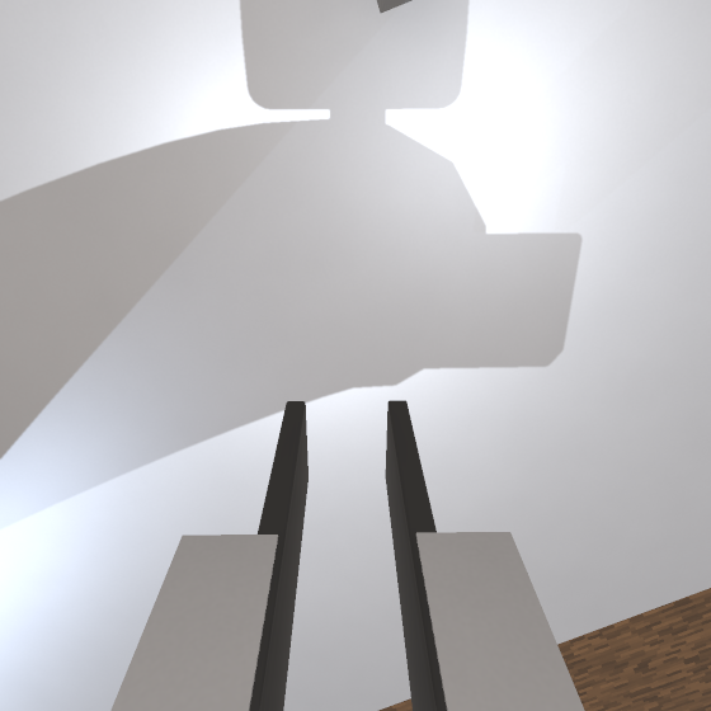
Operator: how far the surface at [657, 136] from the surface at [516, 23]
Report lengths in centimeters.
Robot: 5.2 cm
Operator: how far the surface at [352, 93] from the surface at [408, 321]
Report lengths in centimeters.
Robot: 6.9 cm
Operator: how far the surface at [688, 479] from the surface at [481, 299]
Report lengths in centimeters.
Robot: 11.3 cm
